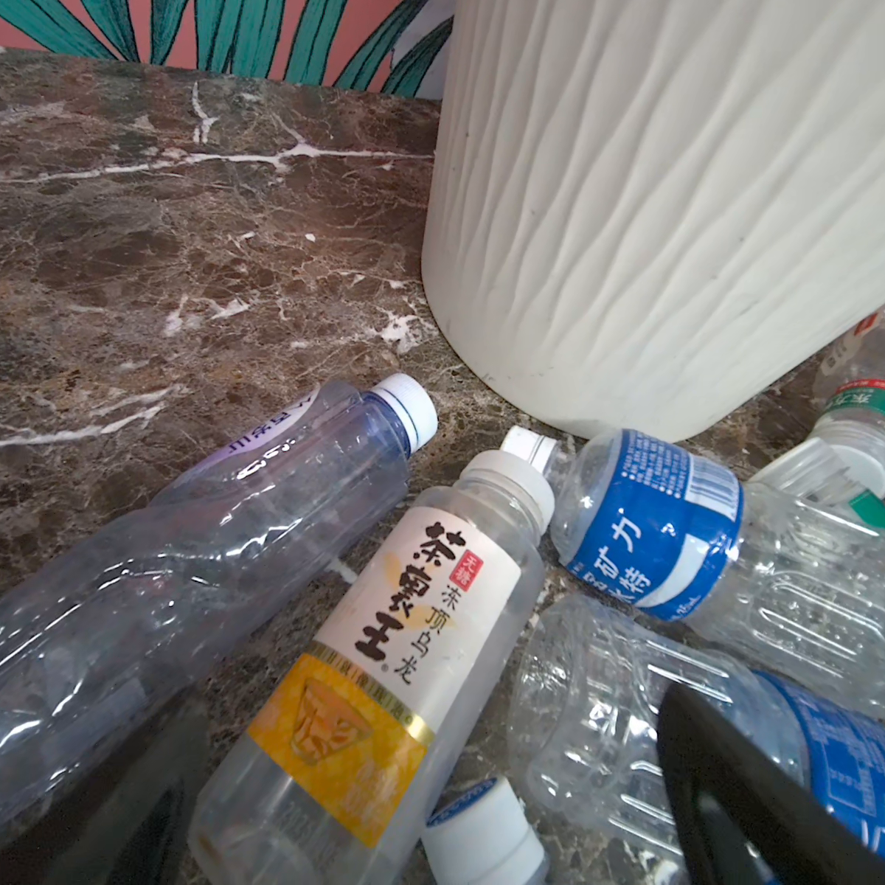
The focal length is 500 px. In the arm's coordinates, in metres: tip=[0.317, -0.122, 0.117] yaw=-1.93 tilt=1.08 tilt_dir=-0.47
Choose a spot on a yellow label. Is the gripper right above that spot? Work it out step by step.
Yellow label: at (344, 745)
Where the gripper would land: (389, 737)
Offset right in the image ≈ -0.011 m
Offset up in the image ≈ -0.001 m
Image right, in the arm's axes = (cos(yaw), sin(yaw)) = (cos(-1.93), sin(-1.93)) = (-0.352, -0.936)
Image up, in the arm's axes = (-sin(yaw), cos(yaw)) = (0.936, -0.352)
Move = offset right × image right + offset up × image up = -0.011 × (-0.352, -0.936) + (-0.001) × (0.936, -0.352) = (0.003, 0.011) m
New position = tip + move = (0.317, -0.122) + (0.003, 0.011) = (0.320, -0.111) m
Length of the move = √(0.003² + 0.011²) = 0.011 m
Lined up (within 0.02 m)? 0.011 < 0.02, so yes
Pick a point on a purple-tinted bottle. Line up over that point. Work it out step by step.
Purple-tinted bottle: at (164, 581)
Where the gripper would land: (389, 737)
Offset right in the image ≈ -0.067 m
Offset up in the image ≈ 0.039 m
Image right, in the arm's axes = (cos(yaw), sin(yaw)) = (cos(-1.93), sin(-1.93)) = (-0.352, -0.936)
Image up, in the arm's axes = (-sin(yaw), cos(yaw)) = (0.936, -0.352)
Move = offset right × image right + offset up × image up = -0.067 × (-0.352, -0.936) + 0.039 × (0.936, -0.352) = (0.060, 0.049) m
New position = tip + move = (0.317, -0.122) + (0.060, 0.049) = (0.377, -0.073) m
Length of the move = √(0.060² + 0.049²) = 0.077 m
Lined up already (within 0.02 m)? 0.077 ≥ 0.02, so no
